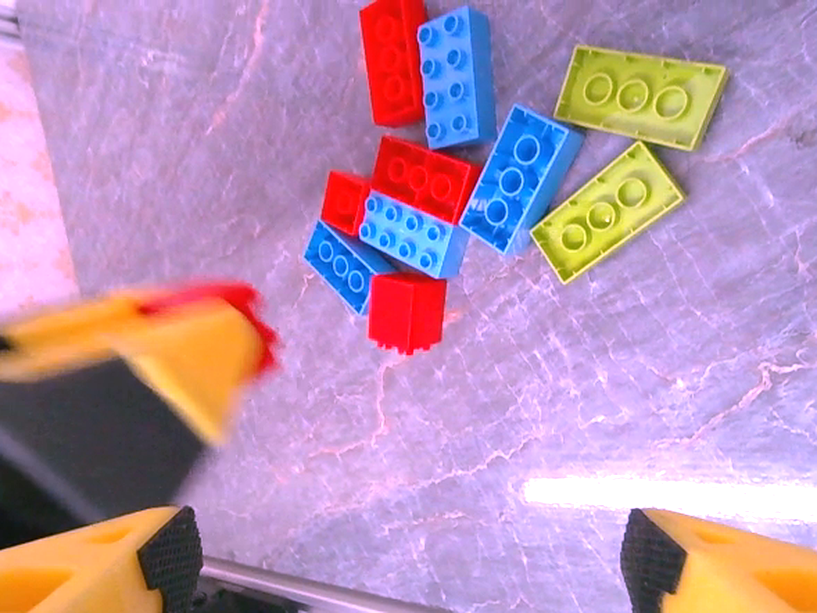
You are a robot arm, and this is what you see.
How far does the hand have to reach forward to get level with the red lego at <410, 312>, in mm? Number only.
205
